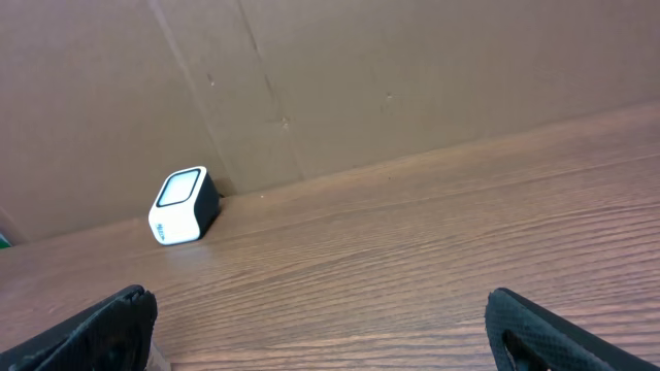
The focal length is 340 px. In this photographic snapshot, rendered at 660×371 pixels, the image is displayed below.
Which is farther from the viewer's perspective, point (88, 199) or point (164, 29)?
point (88, 199)

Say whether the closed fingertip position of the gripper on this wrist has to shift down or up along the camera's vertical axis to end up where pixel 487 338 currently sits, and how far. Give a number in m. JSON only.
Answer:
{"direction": "down", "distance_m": 0.089}

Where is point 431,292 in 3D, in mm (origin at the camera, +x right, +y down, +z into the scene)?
(101, 105, 324)

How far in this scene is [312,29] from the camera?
0.536m

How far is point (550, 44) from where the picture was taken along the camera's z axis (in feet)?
1.671

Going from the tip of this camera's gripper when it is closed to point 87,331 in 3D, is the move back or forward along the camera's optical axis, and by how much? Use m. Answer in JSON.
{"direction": "back", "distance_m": 0.025}

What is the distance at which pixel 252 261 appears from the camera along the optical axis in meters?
0.461

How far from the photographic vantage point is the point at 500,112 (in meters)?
0.565

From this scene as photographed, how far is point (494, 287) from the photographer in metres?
0.307

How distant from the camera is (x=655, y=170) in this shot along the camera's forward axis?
15.11 inches

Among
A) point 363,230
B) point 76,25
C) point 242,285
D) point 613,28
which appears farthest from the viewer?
point 76,25

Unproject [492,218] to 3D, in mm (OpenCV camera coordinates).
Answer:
(195, 41, 392)

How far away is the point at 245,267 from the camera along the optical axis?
17.83 inches

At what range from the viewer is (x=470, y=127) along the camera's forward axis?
58.2 centimetres

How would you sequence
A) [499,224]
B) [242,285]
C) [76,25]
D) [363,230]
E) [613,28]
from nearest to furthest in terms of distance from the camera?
[499,224]
[242,285]
[363,230]
[613,28]
[76,25]

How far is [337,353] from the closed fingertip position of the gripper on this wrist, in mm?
230

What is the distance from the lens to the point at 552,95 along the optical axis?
1.783ft

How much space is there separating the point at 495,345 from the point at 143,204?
0.793 m

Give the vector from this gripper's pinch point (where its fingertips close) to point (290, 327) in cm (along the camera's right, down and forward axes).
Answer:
(-3.7, 10.9, 24.1)

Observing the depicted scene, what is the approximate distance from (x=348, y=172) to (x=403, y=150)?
0.110m

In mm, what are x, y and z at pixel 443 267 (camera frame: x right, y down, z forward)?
(122, 87, 348)

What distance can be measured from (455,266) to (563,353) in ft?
0.966

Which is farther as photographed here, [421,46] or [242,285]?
[421,46]

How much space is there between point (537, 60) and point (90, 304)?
774 millimetres

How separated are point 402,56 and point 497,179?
0.244 m

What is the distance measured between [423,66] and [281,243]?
1.187ft
